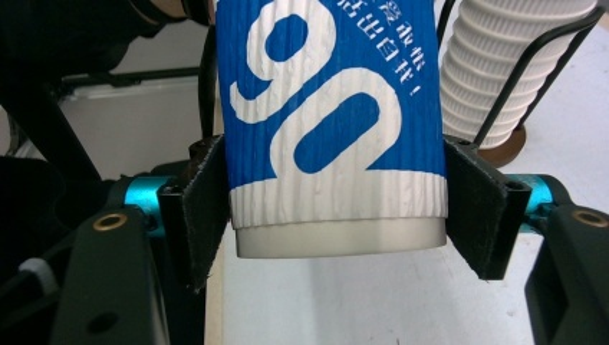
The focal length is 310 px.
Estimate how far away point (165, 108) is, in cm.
136.7
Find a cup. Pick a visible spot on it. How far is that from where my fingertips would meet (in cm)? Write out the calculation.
Where the fingertips would meet: pixel (329, 190), depth ≈ 11.2 cm
Cup: pixel (328, 62), depth ≈ 7.8 cm
Ahead = object depth - fingertip depth = 7.8 - 11.2 = -3.4 cm
Right of the fingertips ≈ -0.3 cm
Down from the fingertips ≈ -3.4 cm
Straight-line distance = √(ahead² + right² + down²) = √((-3.4)² + (-0.3)² + (-3.4)²) = 4.8 cm
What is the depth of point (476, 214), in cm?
8.5
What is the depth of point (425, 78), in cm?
8.4
